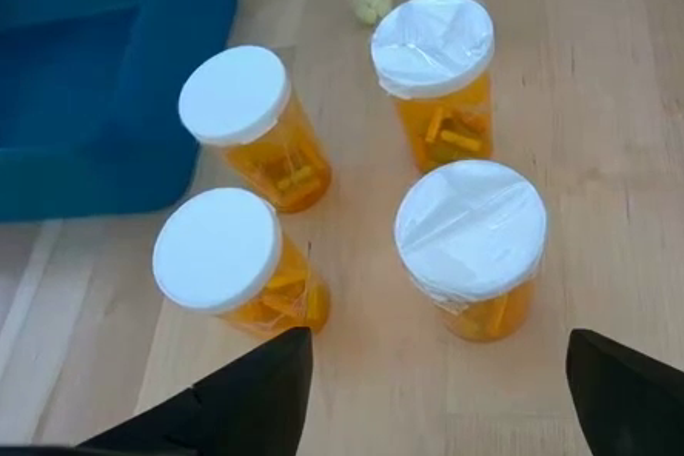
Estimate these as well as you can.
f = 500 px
Which object is closer to the gripper's fingertips, the white cap seen at (435, 34) or the small pale bottle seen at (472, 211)? Answer: The small pale bottle
Which way across the photo must the dark blue tray seen at (43, 73) be dragged so that it reaches the white cap seen at (435, 34)? Answer right or left. Answer: Right
Would the fingertips undershoot the dark blue tray seen at (43, 73) if the gripper advanced 70 cm? Answer: Nope
Which way does the small pale bottle have to go in the picture to reach the dark blue tray seen at (43, 73)? Up or down? Answer: Up
